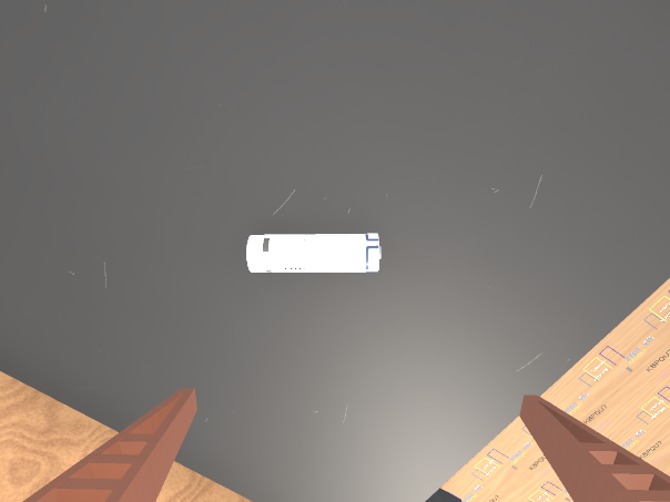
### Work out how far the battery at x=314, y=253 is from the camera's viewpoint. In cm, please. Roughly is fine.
19

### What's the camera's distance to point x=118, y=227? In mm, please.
209

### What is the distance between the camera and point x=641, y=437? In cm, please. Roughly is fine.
107

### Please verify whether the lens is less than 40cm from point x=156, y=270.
Yes.

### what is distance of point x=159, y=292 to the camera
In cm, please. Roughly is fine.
22

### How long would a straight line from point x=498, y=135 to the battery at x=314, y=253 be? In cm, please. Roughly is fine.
11

